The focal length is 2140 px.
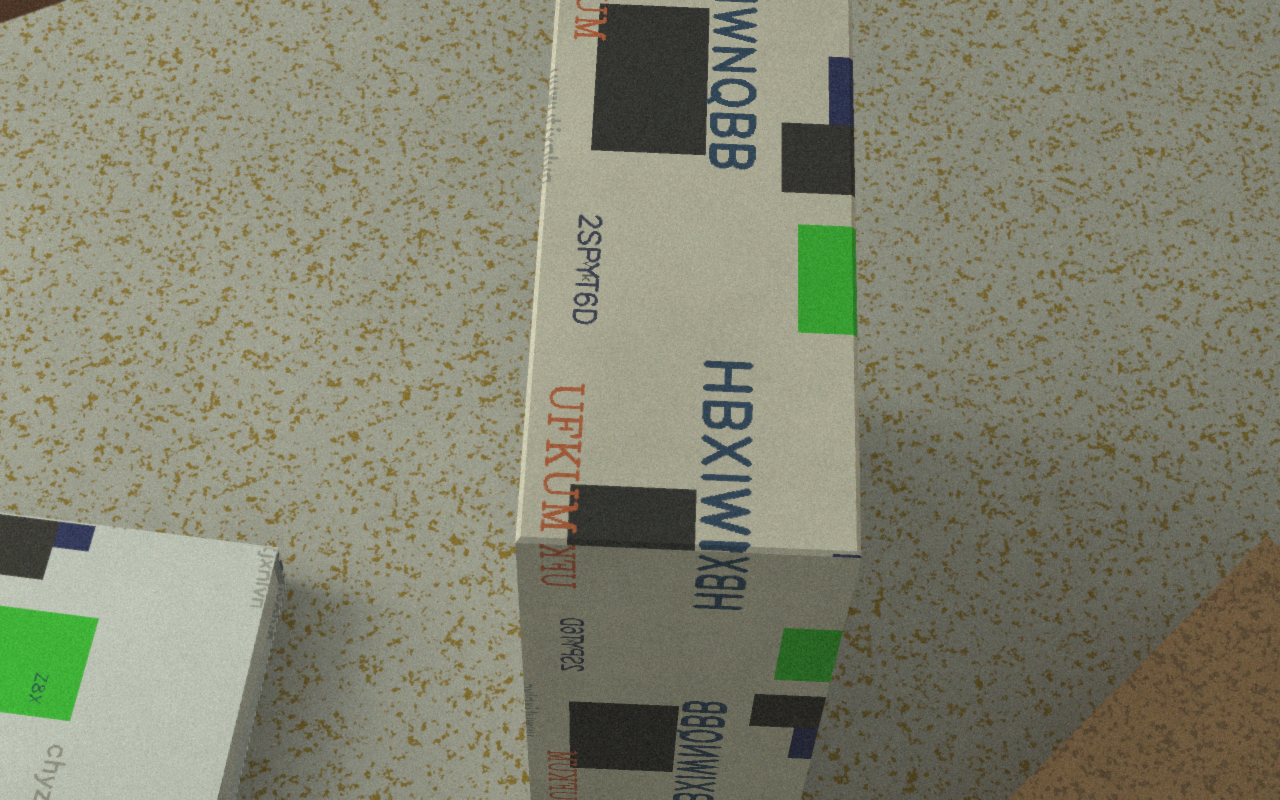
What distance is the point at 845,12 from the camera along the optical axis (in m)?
0.403

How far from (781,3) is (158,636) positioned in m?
0.316

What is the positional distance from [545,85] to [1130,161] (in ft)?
0.686

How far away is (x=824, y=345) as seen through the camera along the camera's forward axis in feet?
1.199

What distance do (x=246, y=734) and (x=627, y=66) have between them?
31.3 cm

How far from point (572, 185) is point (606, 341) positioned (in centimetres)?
3.3

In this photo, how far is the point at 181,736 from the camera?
0.614 meters

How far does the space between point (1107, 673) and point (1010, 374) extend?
0.357ft

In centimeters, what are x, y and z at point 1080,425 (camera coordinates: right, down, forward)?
(14.4, 0.8, 70.0)

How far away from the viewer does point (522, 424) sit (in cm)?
69.6

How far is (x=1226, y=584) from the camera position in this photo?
0.606 meters

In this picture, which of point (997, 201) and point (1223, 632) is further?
point (997, 201)

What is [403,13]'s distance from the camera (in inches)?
30.81

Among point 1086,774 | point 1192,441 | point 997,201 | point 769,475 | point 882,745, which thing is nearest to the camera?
point 769,475

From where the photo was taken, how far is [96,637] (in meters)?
0.629

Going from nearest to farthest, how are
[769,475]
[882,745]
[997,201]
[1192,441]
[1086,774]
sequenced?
[769,475] → [1086,774] → [882,745] → [1192,441] → [997,201]

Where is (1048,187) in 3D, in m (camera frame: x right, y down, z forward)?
(0.143, -0.074, 0.749)

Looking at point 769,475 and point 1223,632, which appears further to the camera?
point 1223,632

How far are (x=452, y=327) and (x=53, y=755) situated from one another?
194mm

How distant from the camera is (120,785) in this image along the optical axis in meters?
0.606

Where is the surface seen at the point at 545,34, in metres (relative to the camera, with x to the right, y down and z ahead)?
(-0.034, -0.133, 0.779)

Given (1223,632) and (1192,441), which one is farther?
(1192,441)

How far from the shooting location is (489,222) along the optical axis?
2.415ft
